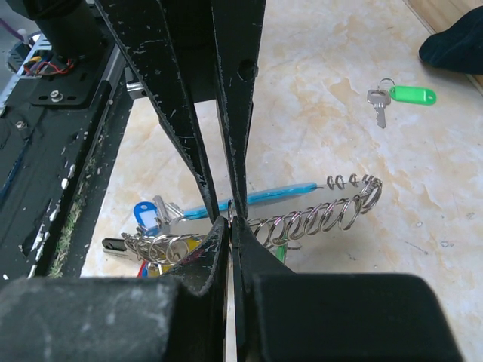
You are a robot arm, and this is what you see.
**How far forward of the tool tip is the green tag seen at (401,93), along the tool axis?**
20.3 cm

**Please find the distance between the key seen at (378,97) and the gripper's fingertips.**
26.2 cm

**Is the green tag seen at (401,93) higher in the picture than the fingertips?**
yes

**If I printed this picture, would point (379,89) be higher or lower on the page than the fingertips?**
higher

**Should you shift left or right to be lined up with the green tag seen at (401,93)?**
right

